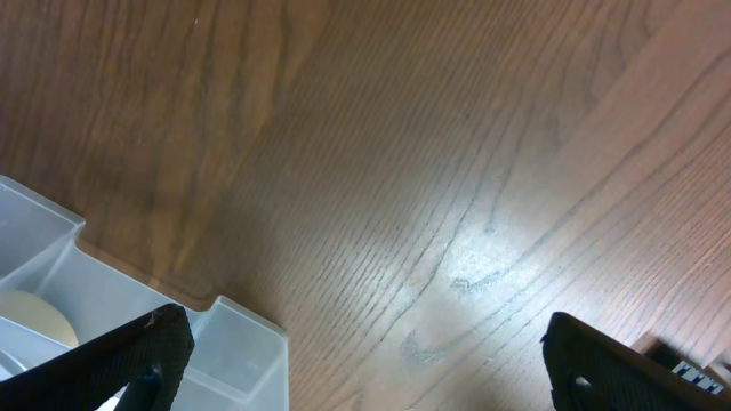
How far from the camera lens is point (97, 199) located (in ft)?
0.807

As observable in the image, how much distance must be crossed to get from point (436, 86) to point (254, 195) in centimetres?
14.2

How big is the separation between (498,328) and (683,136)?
0.198 meters

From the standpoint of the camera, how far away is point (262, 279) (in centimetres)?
27.6

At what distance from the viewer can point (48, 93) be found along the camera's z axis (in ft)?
0.729

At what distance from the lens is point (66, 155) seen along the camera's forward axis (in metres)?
0.235

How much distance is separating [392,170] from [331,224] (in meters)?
0.058

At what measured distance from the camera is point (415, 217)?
0.884 ft

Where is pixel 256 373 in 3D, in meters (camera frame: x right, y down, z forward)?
(-0.087, 0.139, 0.302)

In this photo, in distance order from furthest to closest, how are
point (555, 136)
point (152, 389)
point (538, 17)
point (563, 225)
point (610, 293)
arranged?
point (610, 293), point (563, 225), point (555, 136), point (538, 17), point (152, 389)

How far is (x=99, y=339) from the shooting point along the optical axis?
0.071 metres

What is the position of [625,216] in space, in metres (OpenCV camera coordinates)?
(0.203, 0.009, 0.283)

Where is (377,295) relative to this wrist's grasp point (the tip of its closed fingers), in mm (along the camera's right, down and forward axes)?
(12, 36, 194)

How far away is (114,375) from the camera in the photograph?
0.069 meters

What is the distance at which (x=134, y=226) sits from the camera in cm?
25.4

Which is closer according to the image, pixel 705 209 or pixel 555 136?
pixel 555 136

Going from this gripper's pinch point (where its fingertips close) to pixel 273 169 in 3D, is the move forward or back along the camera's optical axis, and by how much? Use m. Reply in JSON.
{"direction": "forward", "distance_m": 0.154}

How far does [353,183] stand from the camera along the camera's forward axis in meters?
0.257

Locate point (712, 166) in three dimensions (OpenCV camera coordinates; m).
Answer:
(0.262, -0.028, 0.275)

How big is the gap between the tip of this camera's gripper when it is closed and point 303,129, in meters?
0.173

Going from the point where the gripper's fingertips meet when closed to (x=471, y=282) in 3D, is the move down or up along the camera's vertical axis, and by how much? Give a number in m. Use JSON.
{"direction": "down", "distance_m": 0.027}

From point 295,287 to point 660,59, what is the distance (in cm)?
29.9

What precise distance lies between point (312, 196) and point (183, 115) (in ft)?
0.317

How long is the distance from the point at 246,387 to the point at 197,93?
235 millimetres

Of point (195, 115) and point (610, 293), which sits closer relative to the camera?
point (195, 115)

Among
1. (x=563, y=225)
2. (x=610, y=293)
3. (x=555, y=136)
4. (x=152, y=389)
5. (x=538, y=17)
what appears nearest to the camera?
(x=152, y=389)
